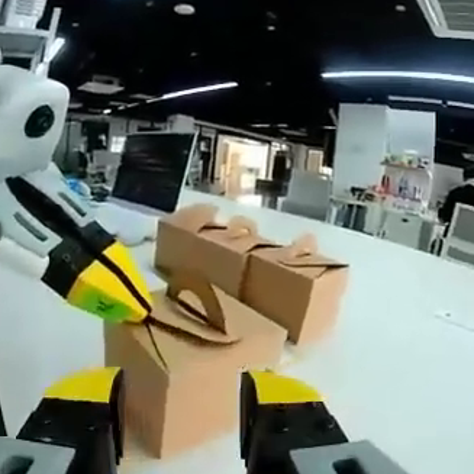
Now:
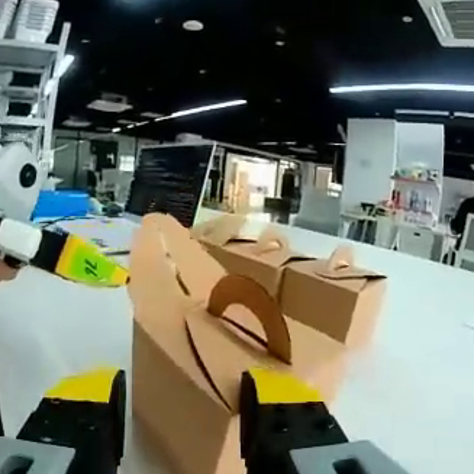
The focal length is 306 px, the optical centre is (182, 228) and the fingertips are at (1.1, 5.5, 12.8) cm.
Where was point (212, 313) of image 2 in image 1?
[169, 297]
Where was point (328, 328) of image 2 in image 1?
[283, 314]
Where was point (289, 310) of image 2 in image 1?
[248, 296]
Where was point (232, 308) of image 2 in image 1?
[184, 293]
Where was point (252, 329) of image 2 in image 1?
[199, 311]
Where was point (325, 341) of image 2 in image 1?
[265, 323]
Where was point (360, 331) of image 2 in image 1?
[320, 318]
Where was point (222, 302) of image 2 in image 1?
[177, 288]
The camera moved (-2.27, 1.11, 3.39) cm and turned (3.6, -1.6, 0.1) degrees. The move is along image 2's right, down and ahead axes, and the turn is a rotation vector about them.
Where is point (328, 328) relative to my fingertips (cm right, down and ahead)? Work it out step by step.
In image 1: (283, 314)
Lens distortion: too large to triangulate
Depth ≈ 27.8 cm
Right of the camera ≈ 15.0 cm
Down from the camera ≈ 10.3 cm
From the fingertips = (right, down, depth) - fingertips = (15.0, 10.3, 27.8) - (1.1, 5.5, 12.8) = (13.9, 4.8, 15.0) cm
Would the fingertips close on that exact spot? no
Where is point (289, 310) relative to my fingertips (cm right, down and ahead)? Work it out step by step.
In image 1: (248, 296)
Lens distortion: too large to triangulate
Depth ≈ 32.0 cm
Right of the camera ≈ 12.0 cm
Down from the camera ≈ 9.2 cm
From the fingertips = (right, down, depth) - fingertips = (12.0, 9.2, 32.0) - (1.1, 5.5, 12.8) = (10.9, 3.7, 19.2) cm
Would the fingertips close on that exact spot? no
